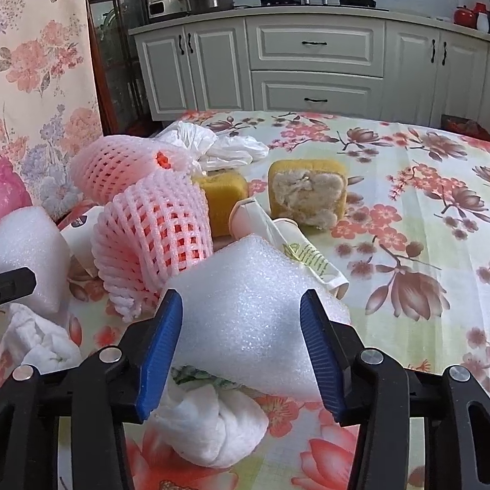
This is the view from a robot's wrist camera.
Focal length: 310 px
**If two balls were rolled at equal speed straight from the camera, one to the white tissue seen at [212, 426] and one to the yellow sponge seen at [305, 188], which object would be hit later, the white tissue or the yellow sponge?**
the yellow sponge

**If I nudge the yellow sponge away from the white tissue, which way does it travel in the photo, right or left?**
right

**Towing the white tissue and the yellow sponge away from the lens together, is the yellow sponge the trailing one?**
no

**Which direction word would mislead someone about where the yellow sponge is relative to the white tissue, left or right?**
left

